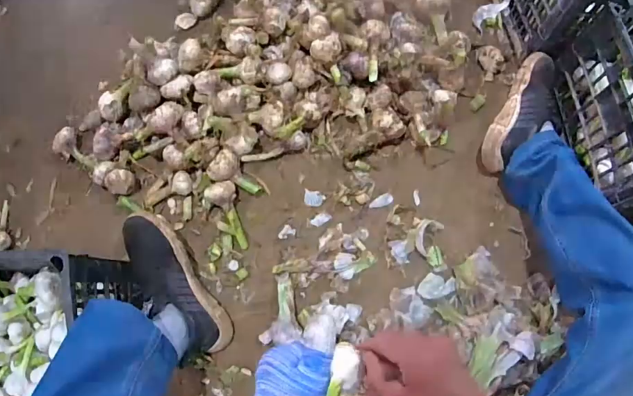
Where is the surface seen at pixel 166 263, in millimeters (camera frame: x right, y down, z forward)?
(-239, 105, 650)

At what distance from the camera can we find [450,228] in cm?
69.1

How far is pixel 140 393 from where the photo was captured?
45.3 centimetres

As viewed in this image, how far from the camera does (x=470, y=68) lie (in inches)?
30.70

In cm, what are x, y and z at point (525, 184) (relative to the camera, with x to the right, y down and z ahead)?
(34.7, -2.4, 64.9)

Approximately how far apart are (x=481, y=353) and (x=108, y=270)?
59.5 cm

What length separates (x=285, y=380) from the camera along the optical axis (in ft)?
1.111

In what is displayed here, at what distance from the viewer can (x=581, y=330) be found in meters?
0.430

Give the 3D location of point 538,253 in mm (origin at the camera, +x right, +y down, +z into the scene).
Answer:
(373, 91, 646)

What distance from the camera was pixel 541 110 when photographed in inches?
26.16

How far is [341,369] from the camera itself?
34.9 centimetres

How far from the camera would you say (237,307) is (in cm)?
69.3

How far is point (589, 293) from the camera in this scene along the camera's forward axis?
450 mm
